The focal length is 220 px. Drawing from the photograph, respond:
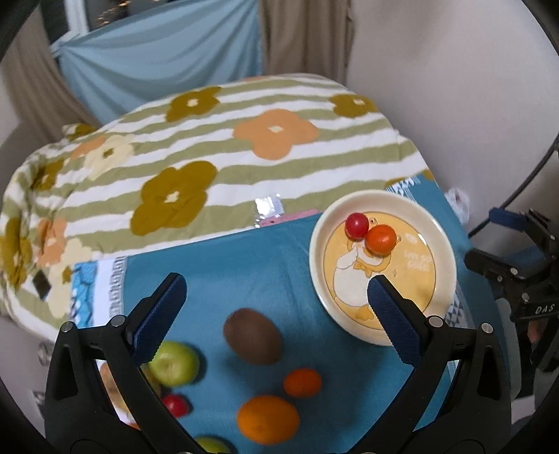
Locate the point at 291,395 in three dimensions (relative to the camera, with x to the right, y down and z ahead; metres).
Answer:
(0.013, 0.171, 0.149)

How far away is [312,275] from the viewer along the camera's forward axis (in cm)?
21.1

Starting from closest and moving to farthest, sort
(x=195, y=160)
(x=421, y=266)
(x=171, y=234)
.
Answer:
(x=421, y=266) → (x=171, y=234) → (x=195, y=160)

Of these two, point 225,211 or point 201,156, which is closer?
point 225,211

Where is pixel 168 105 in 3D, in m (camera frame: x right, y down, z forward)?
(-0.523, -0.523, 0.848)

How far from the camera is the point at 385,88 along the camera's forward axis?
2.805 feet

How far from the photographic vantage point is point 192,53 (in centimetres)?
95.7

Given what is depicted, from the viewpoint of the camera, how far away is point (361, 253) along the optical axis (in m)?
0.253

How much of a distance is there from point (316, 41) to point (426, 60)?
71.6 cm

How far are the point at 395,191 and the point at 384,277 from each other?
0.261 metres

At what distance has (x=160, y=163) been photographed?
0.645 meters

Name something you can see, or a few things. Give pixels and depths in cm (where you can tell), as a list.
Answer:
- small red tomato (175,404)
- brown kiwi (252,335): 17.8 cm
- foil packet (269,205): 53.9 cm
- small mandarin (301,382): 15.1 cm
- green apple (174,363): 14.9 cm

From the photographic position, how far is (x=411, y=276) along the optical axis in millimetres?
230

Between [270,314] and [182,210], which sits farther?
[182,210]

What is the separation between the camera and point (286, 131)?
70.5 centimetres

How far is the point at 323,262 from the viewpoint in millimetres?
245

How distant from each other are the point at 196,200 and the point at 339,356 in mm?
486

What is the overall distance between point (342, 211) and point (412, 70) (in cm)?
89.2
